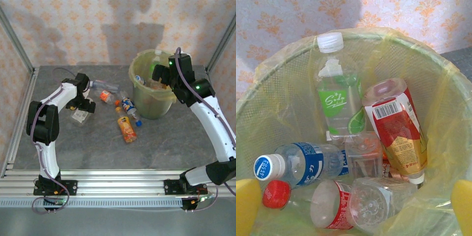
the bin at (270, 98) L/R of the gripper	left
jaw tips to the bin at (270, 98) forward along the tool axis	179 millimetres
